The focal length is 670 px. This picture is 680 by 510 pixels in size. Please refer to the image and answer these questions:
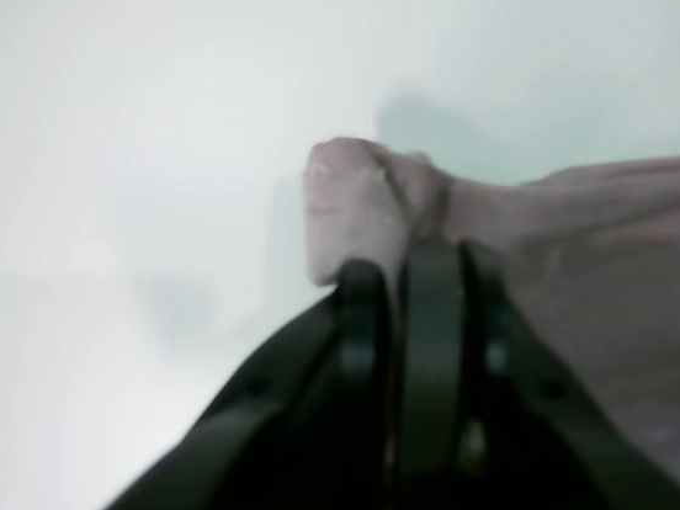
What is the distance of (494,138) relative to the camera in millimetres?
137

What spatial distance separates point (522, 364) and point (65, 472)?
10.9 centimetres

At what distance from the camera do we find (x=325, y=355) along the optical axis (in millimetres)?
94

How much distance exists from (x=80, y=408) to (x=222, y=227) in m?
0.050

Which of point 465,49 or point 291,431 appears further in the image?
point 465,49

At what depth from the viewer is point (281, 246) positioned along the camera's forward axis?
142 mm

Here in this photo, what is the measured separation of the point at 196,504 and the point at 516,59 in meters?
0.107

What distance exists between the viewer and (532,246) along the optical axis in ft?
0.437

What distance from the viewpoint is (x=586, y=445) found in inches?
2.83

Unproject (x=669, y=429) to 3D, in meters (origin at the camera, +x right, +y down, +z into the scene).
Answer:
(0.070, 0.037, 0.133)

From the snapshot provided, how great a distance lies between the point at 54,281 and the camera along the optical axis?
147 millimetres

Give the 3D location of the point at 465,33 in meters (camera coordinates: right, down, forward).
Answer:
(0.026, -0.044, 0.137)

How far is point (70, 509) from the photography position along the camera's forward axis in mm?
150

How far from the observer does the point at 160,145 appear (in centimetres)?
14.4

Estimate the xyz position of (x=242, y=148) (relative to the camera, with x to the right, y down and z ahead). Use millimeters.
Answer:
(-19, -21, 142)

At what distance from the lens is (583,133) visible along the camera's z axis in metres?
0.136

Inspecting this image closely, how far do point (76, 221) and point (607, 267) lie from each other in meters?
0.110

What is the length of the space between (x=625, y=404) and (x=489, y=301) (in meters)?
0.058

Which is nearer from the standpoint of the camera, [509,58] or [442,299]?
[442,299]
